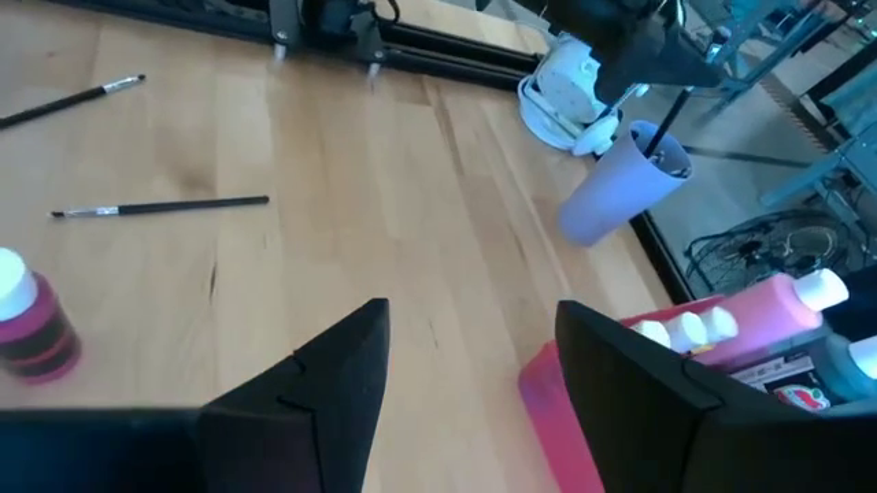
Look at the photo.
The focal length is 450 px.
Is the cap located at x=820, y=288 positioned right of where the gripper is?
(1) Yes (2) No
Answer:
1
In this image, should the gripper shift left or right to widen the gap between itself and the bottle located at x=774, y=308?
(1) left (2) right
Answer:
1
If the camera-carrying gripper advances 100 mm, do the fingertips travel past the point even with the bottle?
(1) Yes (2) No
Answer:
2
